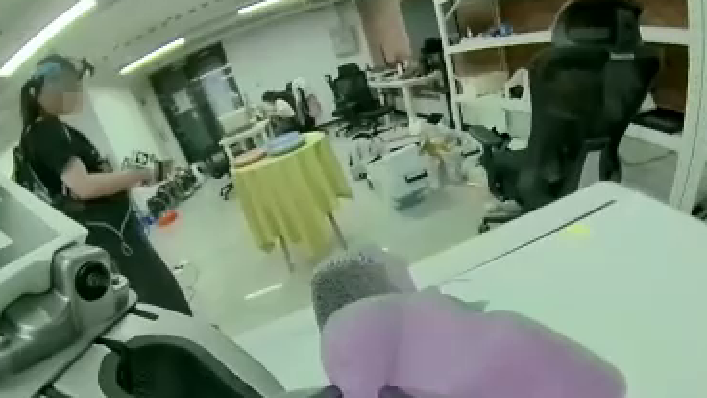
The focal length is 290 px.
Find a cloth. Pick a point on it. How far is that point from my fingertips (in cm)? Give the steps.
Where the fingertips would meet: pixel (343, 380), depth ≈ 10.7 cm
Cloth: pixel (289, 195), depth ≈ 151.6 cm
Ahead = object depth - fingertip depth = 151.6 - 10.7 = 140.9 cm
Right of the fingertips ≈ -38.2 cm
Down from the fingertips ≈ -31.6 cm
Distance = √(ahead² + right² + down²) = √(140.9² + (-38.2)² + (-31.6)²) = 149.4 cm
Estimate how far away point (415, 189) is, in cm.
211.0
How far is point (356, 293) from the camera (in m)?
0.119
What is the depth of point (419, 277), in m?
0.324
